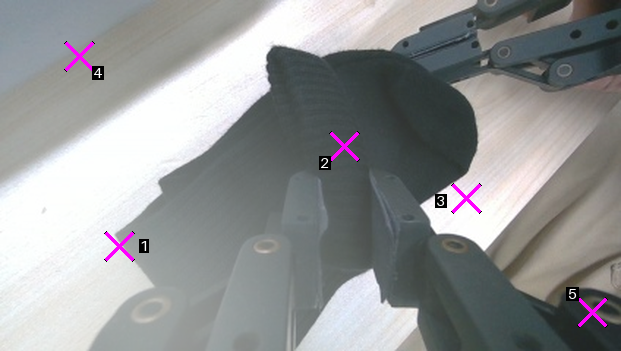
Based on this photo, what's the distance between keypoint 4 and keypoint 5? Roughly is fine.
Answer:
171 millimeters
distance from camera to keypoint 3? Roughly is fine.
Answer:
181 millimeters
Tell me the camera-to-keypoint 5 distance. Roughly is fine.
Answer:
53 millimeters
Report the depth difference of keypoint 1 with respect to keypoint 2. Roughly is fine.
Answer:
28 millimeters
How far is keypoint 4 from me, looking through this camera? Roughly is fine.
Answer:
125 millimeters
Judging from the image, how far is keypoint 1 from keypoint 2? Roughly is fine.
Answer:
102 millimeters
